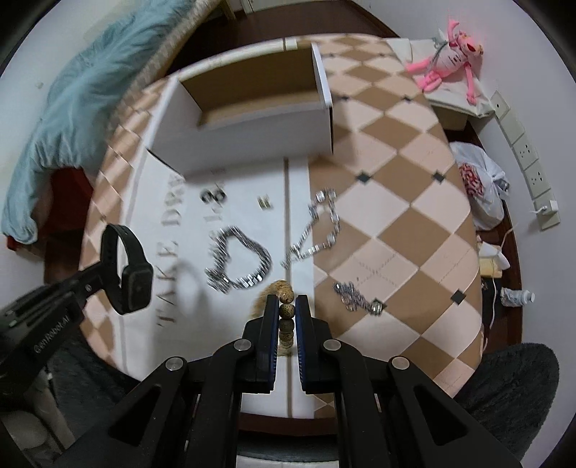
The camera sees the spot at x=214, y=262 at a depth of 213 mm.
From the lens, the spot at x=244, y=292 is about 201 mm away.
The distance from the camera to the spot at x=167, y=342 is 205 mm.
